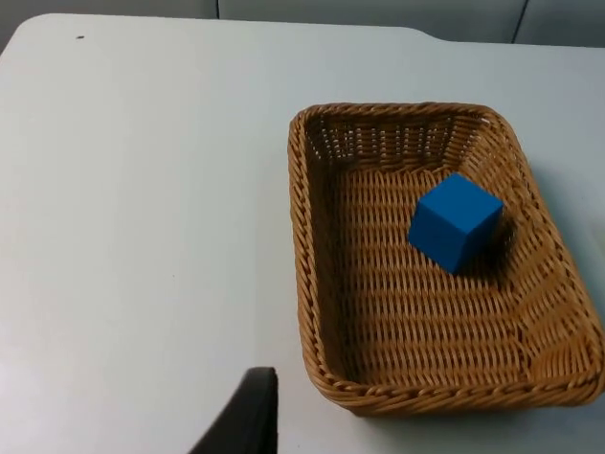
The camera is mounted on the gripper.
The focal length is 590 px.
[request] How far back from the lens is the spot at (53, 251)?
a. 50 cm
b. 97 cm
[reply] a. 50 cm
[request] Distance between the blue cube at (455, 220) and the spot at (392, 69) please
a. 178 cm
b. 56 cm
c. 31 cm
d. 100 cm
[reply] c. 31 cm
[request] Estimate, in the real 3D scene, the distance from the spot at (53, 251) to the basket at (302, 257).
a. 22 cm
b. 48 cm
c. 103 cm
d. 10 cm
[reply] a. 22 cm
